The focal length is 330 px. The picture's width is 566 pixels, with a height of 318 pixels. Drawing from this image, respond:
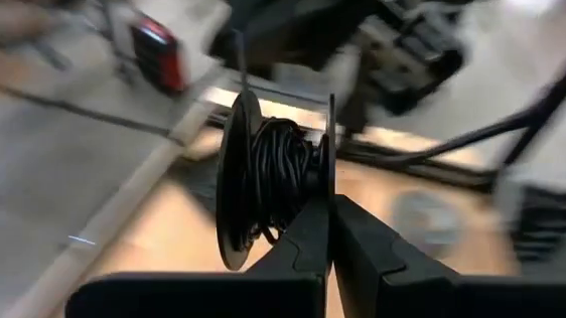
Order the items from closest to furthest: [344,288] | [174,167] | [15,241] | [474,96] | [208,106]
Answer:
1. [344,288]
2. [174,167]
3. [208,106]
4. [15,241]
5. [474,96]

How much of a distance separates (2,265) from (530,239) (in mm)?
1825

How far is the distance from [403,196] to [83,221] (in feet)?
4.742

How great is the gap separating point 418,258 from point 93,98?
254.4 cm

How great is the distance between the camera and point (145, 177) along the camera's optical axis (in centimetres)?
70.7

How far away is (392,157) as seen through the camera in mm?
810

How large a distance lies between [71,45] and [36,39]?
35.86 inches

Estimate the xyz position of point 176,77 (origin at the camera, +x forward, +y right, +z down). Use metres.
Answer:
(2.259, -0.726, -0.557)

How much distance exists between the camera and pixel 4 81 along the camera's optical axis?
63.05 inches

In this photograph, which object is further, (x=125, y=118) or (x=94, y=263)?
(x=125, y=118)

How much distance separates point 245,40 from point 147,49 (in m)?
2.308

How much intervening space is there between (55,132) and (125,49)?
85.8cm

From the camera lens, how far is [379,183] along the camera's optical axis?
2.531 feet

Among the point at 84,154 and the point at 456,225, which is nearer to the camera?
the point at 456,225

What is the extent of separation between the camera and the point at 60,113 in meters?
2.062

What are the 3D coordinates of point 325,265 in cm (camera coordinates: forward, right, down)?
(6.3, 0.8, 2.0)

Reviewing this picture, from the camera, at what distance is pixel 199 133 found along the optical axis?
84.0 cm

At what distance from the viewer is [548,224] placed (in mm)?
759

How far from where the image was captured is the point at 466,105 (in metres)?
2.627

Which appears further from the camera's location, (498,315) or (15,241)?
(15,241)

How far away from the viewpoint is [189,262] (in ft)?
1.914

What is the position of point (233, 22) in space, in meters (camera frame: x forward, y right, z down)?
(0.166, -0.025, -0.070)

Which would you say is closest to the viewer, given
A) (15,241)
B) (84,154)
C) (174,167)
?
(174,167)
